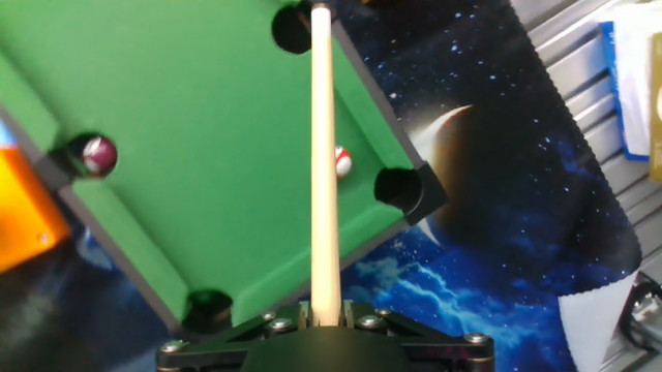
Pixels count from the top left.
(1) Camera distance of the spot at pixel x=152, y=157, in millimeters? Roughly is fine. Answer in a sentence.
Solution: I'd estimate 338mm.
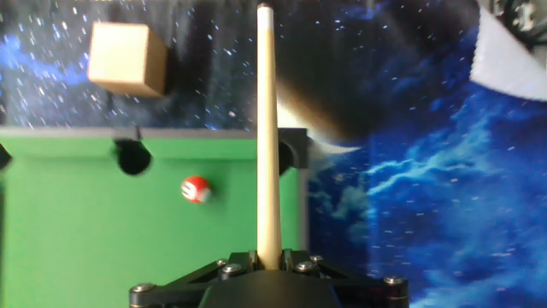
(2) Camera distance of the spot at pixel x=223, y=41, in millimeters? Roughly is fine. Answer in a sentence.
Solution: I'd estimate 445mm.
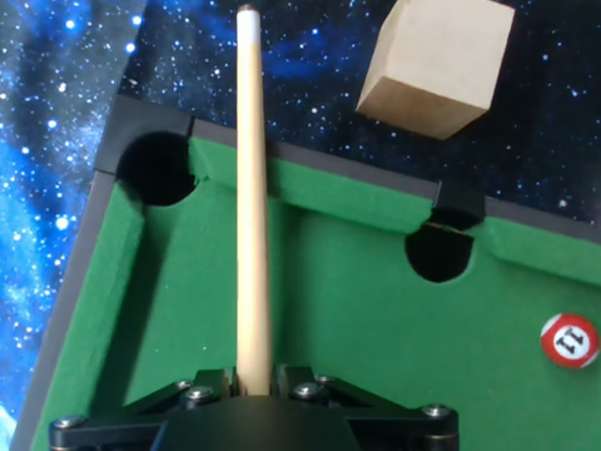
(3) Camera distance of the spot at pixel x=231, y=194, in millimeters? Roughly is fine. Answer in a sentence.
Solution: I'd estimate 277mm.
